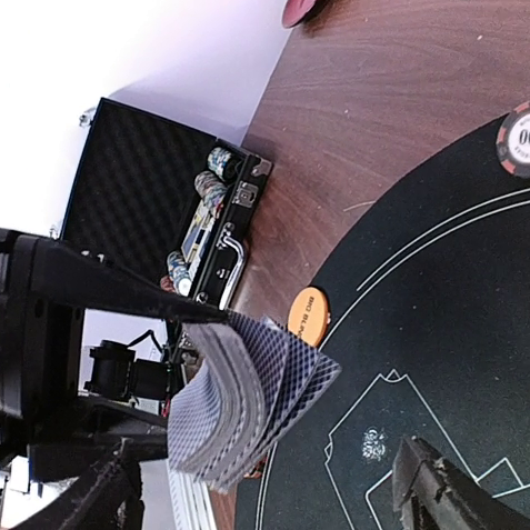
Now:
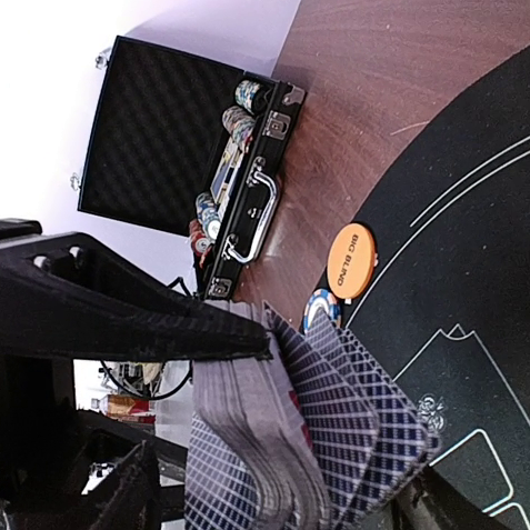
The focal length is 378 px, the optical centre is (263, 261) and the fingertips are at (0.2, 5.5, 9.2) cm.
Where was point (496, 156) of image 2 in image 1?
[425, 233]
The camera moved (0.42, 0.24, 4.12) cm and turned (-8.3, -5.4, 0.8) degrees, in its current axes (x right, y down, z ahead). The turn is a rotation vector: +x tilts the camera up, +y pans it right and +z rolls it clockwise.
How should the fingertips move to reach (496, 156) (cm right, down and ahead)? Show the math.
Same point in image 1: (425, 233)
Lens distortion: too large to triangulate
Depth by eye ≈ 14.2 cm
Right of the camera ≈ 10.3 cm
Down from the camera ≈ -4.7 cm
Offset = (right, down, depth) − fingertips = (10.3, -4.7, 14.2) − (0.2, 5.5, 9.2) = (10.1, -10.2, 5.0) cm
Would the fingertips close on that exact spot? no
